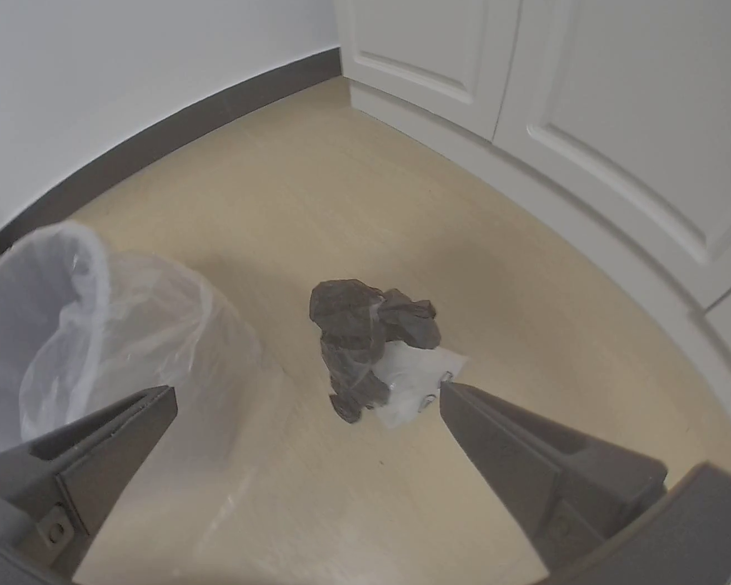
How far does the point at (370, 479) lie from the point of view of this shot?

0.288 m

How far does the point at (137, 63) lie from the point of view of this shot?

0.375 m

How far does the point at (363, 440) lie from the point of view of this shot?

0.308 m

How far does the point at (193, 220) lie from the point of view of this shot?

0.466 m

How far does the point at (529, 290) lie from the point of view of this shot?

0.393 m

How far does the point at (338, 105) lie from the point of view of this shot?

0.656 m

